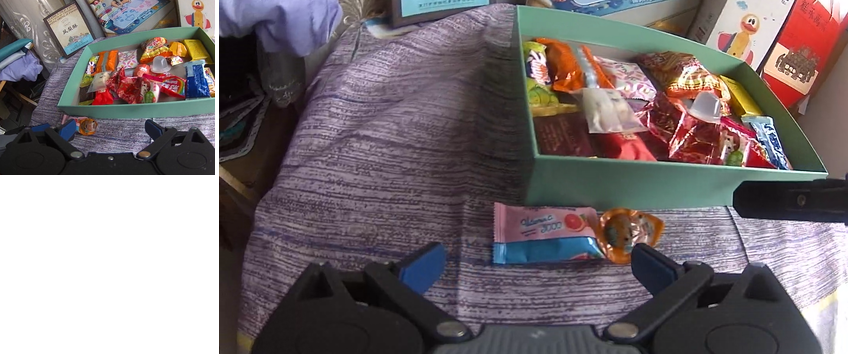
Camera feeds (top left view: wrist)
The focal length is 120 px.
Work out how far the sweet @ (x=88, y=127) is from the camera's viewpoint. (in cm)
23.0 centimeters

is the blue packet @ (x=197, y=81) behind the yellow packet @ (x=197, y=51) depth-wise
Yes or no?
No

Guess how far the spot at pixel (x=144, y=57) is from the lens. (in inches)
10.7 inches

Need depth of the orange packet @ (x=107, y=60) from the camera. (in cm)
32.6 centimeters

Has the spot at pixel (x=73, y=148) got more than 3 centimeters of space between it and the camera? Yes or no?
Yes

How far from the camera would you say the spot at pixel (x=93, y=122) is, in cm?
23.1 centimeters

